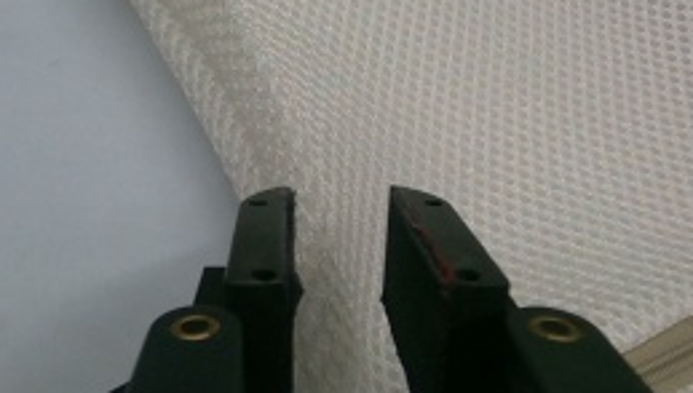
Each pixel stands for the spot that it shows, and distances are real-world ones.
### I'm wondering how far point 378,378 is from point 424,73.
~10.2cm

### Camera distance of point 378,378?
~11.1cm

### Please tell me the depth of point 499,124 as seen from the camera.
~17.8cm

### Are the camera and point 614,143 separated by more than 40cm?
nope

